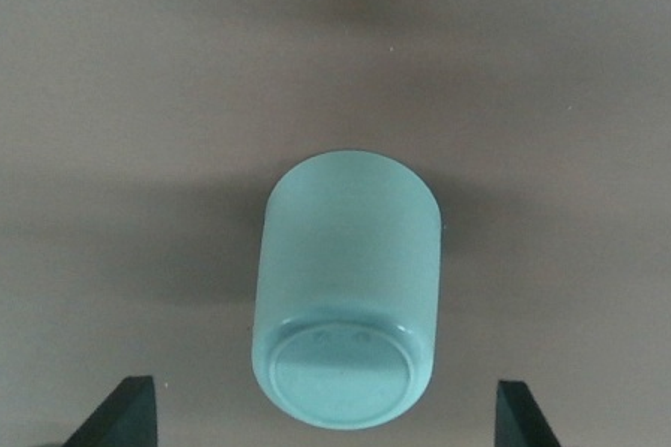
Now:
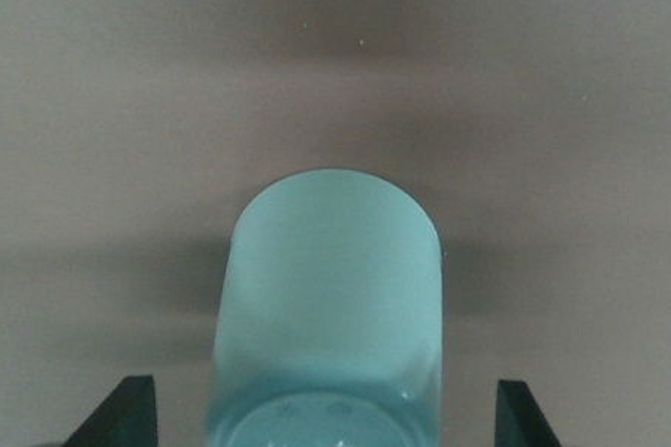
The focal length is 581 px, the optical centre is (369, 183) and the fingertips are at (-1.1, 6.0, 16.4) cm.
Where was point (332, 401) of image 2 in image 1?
[356, 331]
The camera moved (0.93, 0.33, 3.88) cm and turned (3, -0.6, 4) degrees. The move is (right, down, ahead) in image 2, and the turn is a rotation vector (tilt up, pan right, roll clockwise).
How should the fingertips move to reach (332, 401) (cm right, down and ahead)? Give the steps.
In image 1: (356, 331)
Lens distortion: small
Corrected for the turn = (356, 331) rotated by (-3, 0.6, -4) degrees = (374, 364)
Parallax in x = 374 - 332 = 42 px
Pixels from centre = 374 - 369 = 5 px
Depth = (focal length * move right - pixels from centre * move ahead) / parallax = (581 * 0.93 - 5 * 3.88) / 42 = (540.33 - 19.4) / 42 = 520.93 / 42 = 12.4 cm
Right of the camera = (x - centre x) * depth / focal length = (332 - 369) * 12.4 / 581 = -0.8 cm
Down from the camera = (y - centre y) * depth / focal length = (401 - 183) * 12.4 / 581 = 4.7 cm
Offset = (right, down, depth) - fingertips = (-0.8, 4.7, 12.4) - (-1.1, 6.0, 16.4) = (0.3, -1.3, -4.0) cm
Between the fingers? maybe
